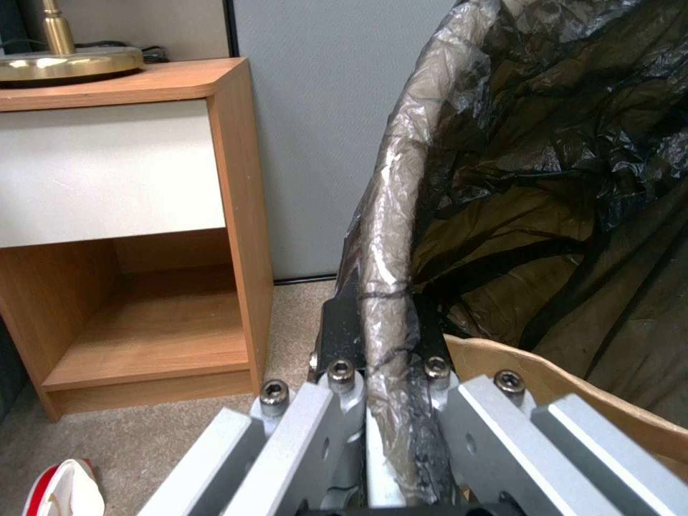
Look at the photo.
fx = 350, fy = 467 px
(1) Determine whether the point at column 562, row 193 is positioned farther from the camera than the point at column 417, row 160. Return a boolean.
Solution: True
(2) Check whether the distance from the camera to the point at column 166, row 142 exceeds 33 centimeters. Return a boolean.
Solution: True
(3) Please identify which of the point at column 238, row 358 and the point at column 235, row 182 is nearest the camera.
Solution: The point at column 235, row 182.
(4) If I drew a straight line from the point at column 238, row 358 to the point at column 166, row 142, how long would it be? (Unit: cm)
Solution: Approximately 31.2 centimeters.
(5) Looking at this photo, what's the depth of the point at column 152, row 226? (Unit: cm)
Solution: Approximately 51.5 centimeters.
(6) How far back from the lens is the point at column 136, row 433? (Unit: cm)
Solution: Approximately 58.4 centimeters.
